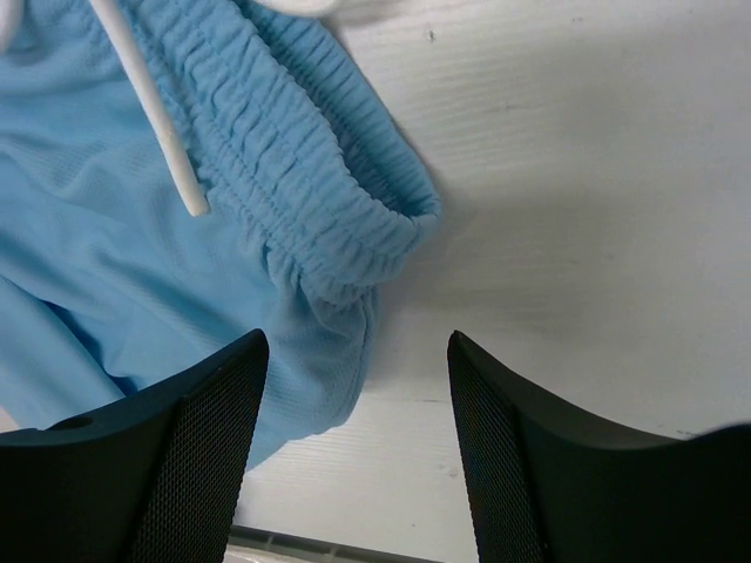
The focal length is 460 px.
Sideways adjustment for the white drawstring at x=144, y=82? left by 6.6 cm
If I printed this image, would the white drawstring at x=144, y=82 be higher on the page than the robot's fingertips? yes
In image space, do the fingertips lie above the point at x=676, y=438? yes
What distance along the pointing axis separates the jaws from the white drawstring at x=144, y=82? 5.7 cm
